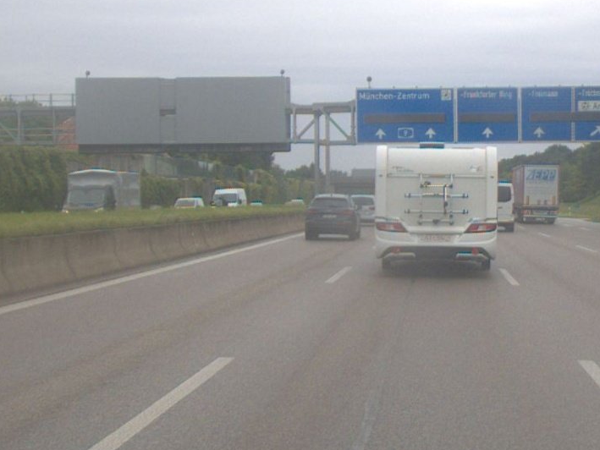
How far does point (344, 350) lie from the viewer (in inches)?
557

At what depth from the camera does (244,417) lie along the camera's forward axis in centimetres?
978

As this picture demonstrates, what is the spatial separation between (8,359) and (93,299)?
24.6 ft

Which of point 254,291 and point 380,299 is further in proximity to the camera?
point 254,291

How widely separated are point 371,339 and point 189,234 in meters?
21.6

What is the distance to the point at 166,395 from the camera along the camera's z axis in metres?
11.0

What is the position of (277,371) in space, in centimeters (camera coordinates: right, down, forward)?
(-18, 125, 1233)

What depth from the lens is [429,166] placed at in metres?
25.9

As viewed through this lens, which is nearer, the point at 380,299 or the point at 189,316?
the point at 189,316

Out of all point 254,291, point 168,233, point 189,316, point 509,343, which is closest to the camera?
point 509,343

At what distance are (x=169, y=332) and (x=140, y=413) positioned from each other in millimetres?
5819

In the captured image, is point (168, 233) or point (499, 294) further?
point (168, 233)

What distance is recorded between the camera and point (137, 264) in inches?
1151

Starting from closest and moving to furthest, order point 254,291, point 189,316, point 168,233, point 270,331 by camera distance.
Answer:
point 270,331 < point 189,316 < point 254,291 < point 168,233

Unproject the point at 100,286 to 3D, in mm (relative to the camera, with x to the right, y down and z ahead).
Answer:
(-3368, 987, 23928)

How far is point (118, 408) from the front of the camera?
10123 mm

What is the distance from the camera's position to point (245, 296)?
2171 centimetres

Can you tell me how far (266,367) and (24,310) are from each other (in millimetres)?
7106

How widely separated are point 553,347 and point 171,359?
4.05 m

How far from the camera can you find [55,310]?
61.5 feet

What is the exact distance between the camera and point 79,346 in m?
14.1

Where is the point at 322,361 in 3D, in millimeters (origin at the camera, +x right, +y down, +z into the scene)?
(224, 1238, 13134)

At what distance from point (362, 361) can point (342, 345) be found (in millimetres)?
1591
